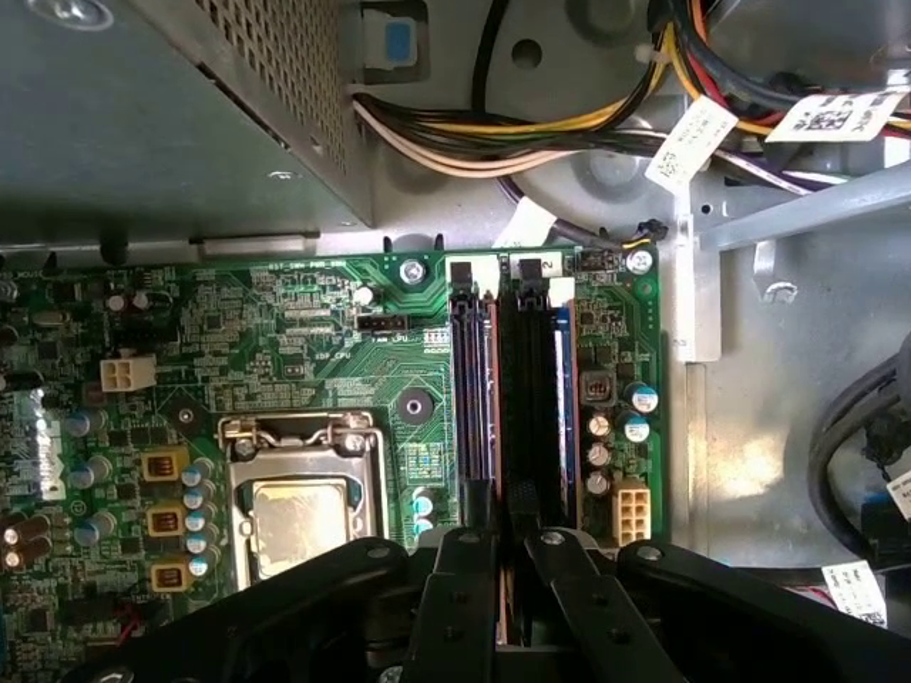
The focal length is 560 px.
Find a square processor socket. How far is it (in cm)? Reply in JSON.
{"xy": [308, 508], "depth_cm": 18.0}
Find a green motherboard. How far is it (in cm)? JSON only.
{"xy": [150, 373], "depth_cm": 18.0}
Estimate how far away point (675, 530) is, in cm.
19.5
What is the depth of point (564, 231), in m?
0.176
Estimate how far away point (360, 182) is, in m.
0.166
